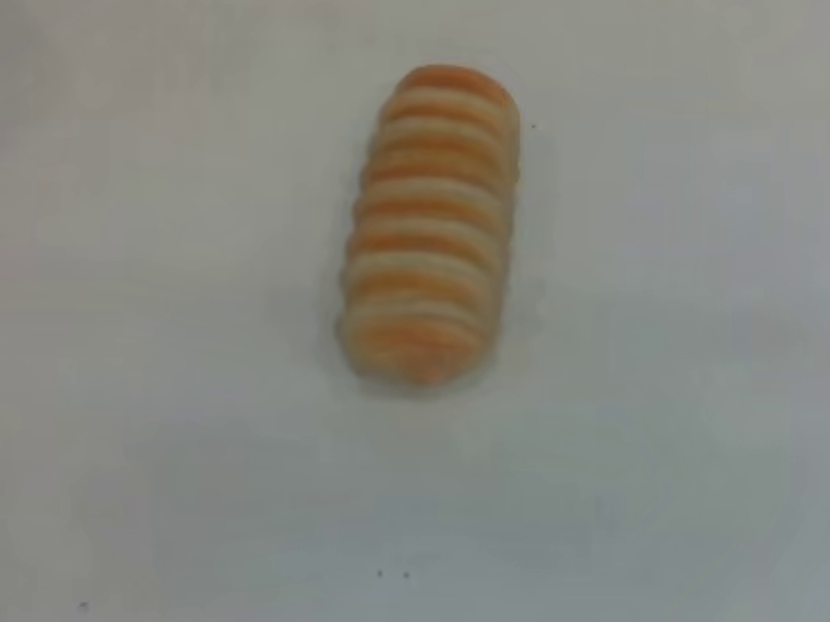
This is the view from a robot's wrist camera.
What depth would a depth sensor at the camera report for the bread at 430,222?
46.2 cm
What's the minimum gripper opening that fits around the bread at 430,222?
6.5 cm
